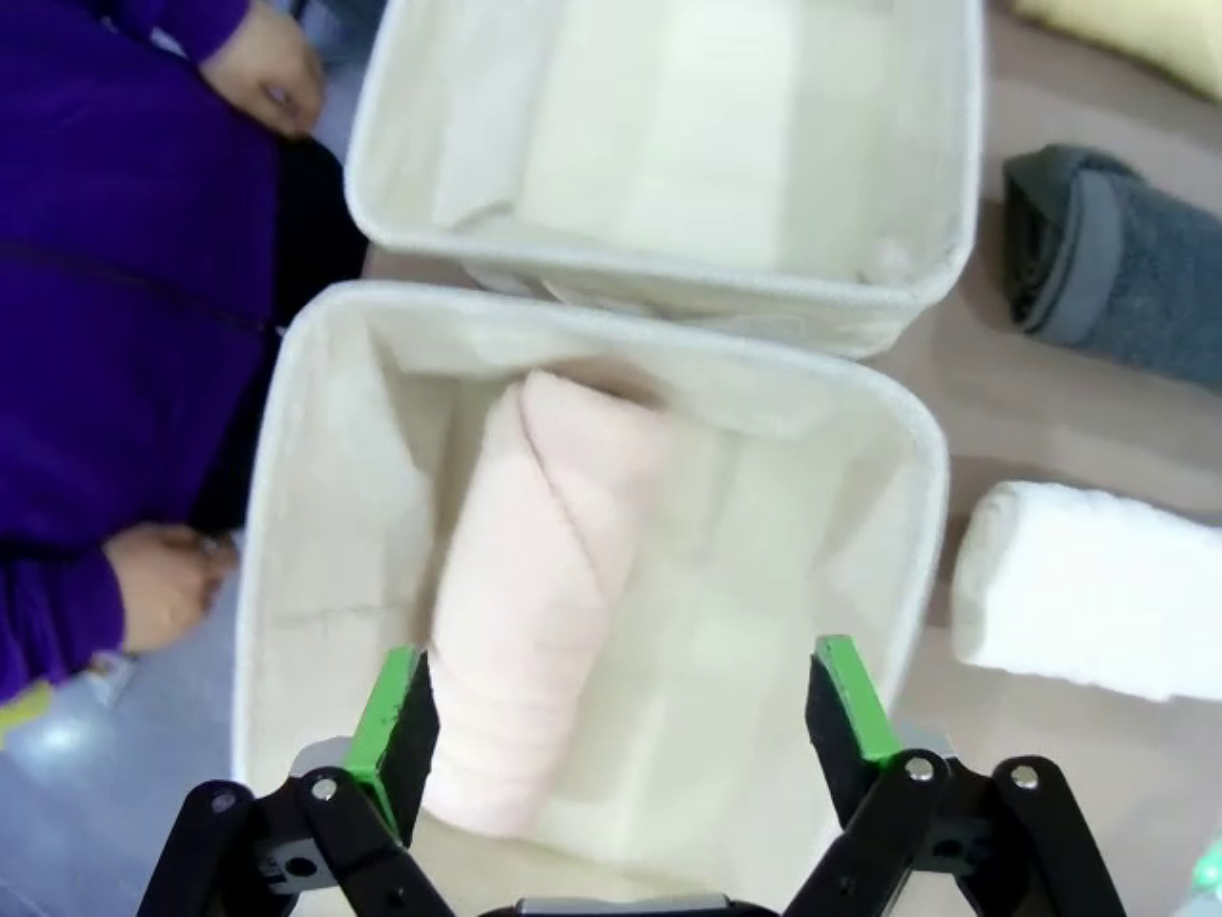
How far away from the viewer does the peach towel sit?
Depth: 26.8 cm.
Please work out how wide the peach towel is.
The peach towel: about 7.5 cm.
